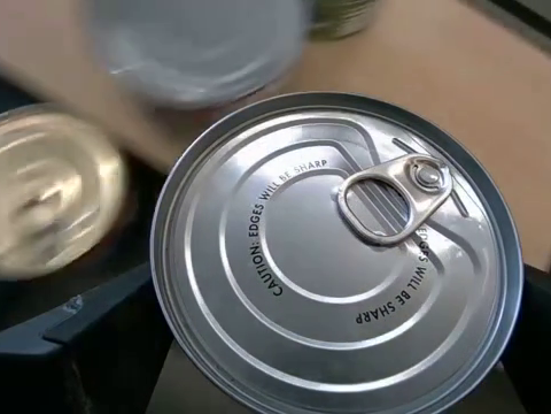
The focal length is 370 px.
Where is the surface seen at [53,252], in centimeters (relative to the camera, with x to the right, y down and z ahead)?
(-10.9, 2.2, 19.1)

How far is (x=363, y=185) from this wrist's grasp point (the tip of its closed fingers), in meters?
0.029

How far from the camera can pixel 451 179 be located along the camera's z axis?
0.307 feet

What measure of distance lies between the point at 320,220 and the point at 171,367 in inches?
6.87

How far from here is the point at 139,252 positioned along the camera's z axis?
0.231 m

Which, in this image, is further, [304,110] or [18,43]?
[18,43]

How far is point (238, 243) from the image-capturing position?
3.48 inches

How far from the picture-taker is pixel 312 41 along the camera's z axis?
8.86 inches

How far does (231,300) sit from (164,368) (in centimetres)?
16.5

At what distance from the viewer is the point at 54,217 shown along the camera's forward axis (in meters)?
0.195

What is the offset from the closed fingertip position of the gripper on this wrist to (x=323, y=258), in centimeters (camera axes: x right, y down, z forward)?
(-0.7, -0.7, -2.1)

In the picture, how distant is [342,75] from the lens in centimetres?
22.1

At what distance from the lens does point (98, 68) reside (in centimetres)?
21.4

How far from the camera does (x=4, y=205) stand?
0.641 feet

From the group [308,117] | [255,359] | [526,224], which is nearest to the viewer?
[255,359]

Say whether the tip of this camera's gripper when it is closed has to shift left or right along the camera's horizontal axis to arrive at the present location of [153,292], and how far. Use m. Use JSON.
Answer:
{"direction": "left", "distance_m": 0.045}

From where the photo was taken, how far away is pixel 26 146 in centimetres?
20.1

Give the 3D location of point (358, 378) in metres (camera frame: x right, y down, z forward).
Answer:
(0.018, 0.036, 0.077)

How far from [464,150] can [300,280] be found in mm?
57

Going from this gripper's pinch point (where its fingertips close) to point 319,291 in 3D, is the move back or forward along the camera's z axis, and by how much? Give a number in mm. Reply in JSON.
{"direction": "back", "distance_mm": 24}

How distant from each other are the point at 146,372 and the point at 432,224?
75 millimetres

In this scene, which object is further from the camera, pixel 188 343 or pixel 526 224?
pixel 526 224

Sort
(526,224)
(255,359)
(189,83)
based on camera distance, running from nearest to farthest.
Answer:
1. (255,359)
2. (189,83)
3. (526,224)

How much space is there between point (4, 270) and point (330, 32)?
215mm

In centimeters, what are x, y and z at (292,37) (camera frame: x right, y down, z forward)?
(0.7, -7.2, 15.8)

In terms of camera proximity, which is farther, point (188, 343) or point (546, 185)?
point (546, 185)

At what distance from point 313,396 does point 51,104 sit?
210 mm
